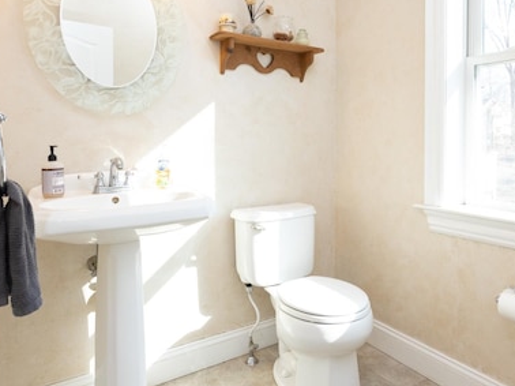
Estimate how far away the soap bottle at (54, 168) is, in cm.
149.7
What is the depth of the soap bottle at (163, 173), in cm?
181.1
